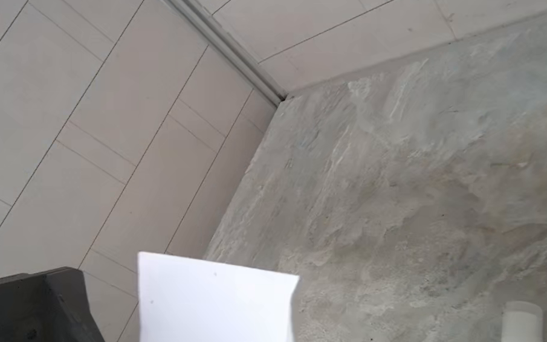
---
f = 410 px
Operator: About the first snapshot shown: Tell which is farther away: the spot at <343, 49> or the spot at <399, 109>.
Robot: The more distant is the spot at <343, 49>.
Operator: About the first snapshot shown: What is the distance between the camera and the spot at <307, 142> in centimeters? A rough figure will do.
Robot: I'd estimate 70 cm.
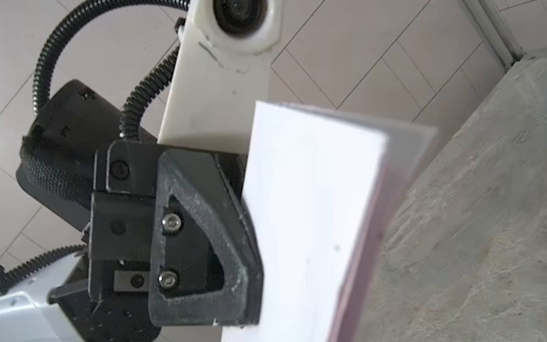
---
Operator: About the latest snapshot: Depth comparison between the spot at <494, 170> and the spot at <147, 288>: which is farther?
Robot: It's the spot at <494, 170>.
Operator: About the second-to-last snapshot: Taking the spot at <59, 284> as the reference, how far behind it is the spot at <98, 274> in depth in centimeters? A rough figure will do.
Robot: Depth difference is 48 cm.
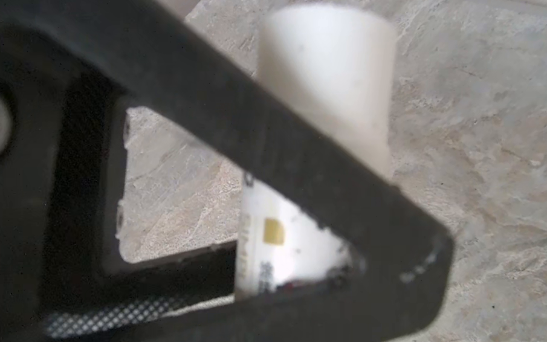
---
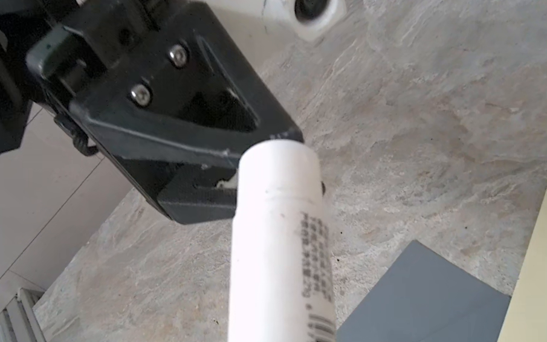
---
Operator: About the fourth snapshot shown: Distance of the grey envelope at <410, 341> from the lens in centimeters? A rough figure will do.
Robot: 33 cm.
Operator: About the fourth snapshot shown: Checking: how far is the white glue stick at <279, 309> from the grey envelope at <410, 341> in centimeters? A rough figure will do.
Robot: Around 29 cm, point to point.
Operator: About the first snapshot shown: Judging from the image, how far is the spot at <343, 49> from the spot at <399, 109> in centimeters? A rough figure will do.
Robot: Close to 20 cm.
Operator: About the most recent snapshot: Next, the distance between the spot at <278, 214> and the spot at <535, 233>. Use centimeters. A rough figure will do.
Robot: Somewhere around 32 cm.
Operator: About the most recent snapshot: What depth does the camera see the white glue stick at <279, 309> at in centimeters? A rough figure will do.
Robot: The camera is 8 cm from the white glue stick at <279, 309>.
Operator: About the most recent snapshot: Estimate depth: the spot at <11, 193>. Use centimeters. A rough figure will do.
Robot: Looks like 67 cm.
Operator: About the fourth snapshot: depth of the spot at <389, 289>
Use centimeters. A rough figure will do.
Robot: It's about 37 cm away.
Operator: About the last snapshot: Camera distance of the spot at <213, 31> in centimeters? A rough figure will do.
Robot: Approximately 17 cm.
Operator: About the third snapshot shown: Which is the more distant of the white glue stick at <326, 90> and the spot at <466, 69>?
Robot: The more distant is the spot at <466, 69>.
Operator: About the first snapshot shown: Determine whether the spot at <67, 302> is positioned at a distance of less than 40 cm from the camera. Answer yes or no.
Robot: yes
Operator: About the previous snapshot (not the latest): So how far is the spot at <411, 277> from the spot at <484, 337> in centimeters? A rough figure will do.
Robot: It's about 31 cm.
